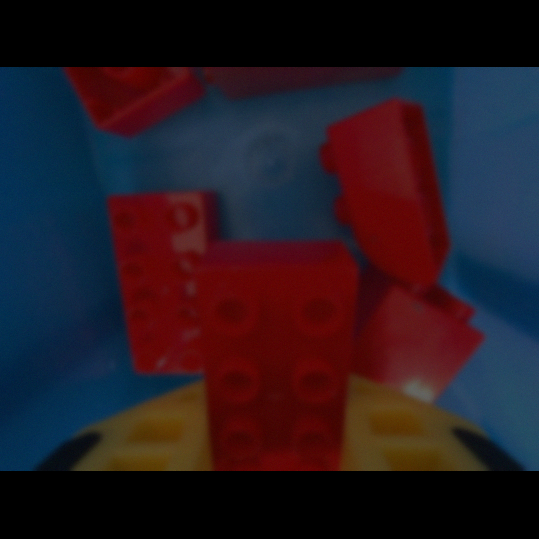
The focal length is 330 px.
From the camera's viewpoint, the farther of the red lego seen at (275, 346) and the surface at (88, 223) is the surface at (88, 223).
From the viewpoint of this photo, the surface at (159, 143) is 11.7 cm away.
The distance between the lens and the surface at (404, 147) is 8.2 cm.
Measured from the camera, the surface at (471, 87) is 9.8 cm away.
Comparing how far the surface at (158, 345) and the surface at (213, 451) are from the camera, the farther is the surface at (158, 345).
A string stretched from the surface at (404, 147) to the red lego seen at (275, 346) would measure 5.9 cm.
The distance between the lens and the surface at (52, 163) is 10.5 cm.
